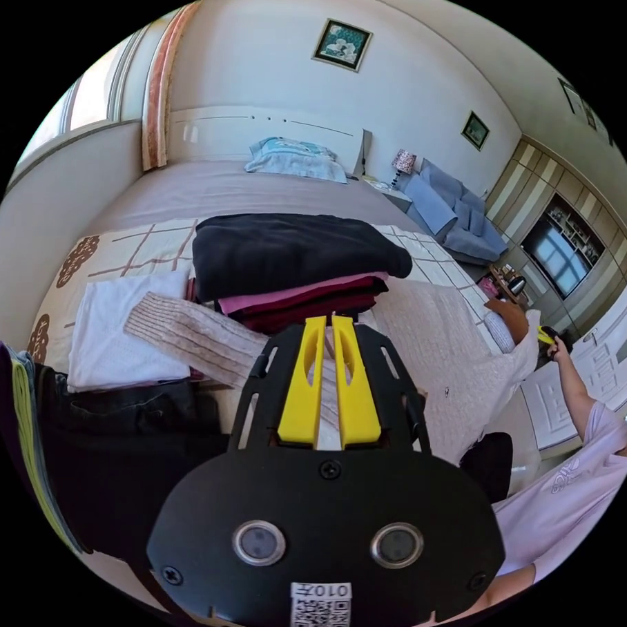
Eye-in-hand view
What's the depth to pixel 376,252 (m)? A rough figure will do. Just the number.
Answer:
0.33
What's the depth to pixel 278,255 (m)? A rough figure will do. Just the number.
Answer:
0.26
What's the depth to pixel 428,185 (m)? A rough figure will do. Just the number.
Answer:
1.90
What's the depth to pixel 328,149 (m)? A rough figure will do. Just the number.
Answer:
1.66
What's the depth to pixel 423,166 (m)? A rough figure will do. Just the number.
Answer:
1.95
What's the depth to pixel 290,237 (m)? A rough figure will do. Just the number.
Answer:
0.29
